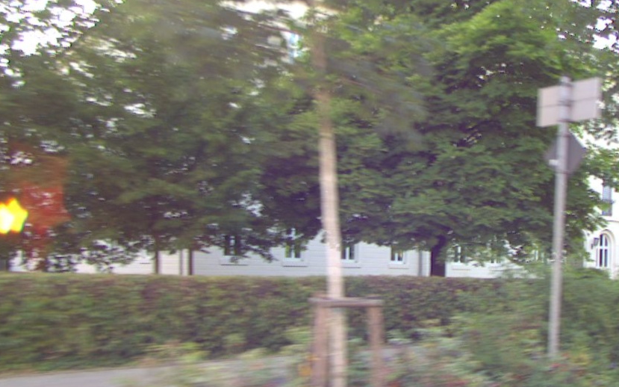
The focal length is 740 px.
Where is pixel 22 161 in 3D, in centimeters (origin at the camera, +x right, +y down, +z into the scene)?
(-726, -75, 1947)

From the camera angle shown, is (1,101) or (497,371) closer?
(497,371)

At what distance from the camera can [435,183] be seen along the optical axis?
711 inches

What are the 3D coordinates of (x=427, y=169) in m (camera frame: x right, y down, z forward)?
(2.87, -0.54, 17.92)

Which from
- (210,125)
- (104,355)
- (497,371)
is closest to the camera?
(497,371)

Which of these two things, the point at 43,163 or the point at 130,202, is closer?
the point at 43,163

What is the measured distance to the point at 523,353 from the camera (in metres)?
7.91

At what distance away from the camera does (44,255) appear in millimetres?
18589

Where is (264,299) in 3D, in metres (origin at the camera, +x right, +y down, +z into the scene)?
(-0.72, 1.68, 12.16)

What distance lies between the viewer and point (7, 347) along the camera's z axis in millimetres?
9761

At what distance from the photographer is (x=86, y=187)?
15445 millimetres

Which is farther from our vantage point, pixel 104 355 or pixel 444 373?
pixel 104 355

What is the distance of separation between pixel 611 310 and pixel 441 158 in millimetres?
8631

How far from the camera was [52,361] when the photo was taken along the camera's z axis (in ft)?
33.3

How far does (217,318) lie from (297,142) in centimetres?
646

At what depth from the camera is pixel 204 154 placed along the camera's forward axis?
1710 centimetres

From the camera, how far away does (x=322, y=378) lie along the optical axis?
20.4 feet

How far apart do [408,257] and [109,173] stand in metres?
23.2

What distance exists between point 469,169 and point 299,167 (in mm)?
4079

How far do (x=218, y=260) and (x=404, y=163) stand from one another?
13972 mm

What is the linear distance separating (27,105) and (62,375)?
8288 mm

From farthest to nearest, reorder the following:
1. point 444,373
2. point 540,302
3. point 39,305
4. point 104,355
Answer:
point 104,355 > point 39,305 > point 540,302 > point 444,373

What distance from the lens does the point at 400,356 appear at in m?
6.99
